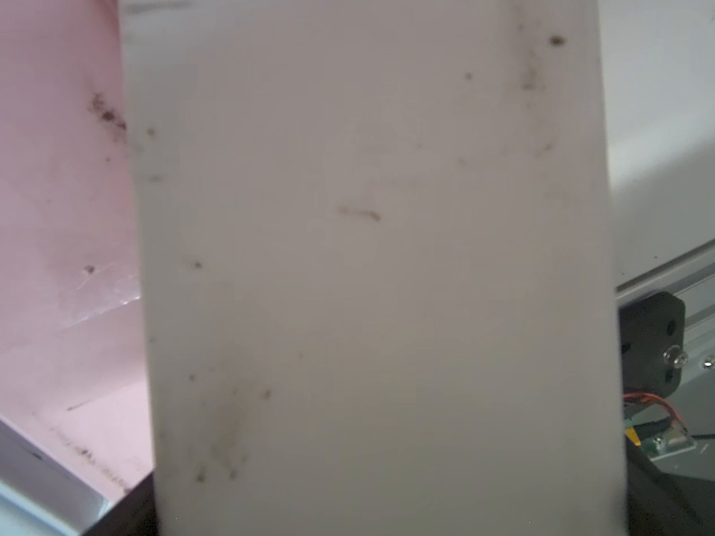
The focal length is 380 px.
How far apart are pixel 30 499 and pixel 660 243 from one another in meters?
0.287

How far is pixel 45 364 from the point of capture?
12.0 cm

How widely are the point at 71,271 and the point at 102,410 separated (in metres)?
0.045

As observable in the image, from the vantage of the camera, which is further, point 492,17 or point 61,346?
point 61,346

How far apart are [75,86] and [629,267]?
239mm

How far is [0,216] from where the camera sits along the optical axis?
101mm

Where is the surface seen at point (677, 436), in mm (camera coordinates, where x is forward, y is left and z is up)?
(219, -193, -95)

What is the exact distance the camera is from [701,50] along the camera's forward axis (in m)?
0.150

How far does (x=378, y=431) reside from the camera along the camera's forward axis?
63mm

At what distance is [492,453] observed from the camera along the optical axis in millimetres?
62

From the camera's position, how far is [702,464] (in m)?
0.272

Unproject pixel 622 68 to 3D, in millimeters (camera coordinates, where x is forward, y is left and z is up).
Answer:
(147, -113, 79)

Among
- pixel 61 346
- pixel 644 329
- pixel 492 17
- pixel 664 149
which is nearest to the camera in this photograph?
pixel 492 17

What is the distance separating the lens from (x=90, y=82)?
3.65 inches

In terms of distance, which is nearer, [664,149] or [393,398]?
[393,398]

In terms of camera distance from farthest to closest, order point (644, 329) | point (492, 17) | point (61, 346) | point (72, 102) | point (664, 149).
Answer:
point (644, 329) > point (664, 149) > point (61, 346) > point (72, 102) > point (492, 17)

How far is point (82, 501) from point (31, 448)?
0.026m

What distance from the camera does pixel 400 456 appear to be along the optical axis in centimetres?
6.3

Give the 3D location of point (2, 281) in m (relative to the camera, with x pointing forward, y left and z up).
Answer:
(0.107, 0.090, -0.003)

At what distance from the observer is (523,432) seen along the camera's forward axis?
0.062 metres

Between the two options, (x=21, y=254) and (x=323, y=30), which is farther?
(x=21, y=254)

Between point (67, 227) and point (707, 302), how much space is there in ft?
1.011

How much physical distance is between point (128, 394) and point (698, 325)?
293 millimetres
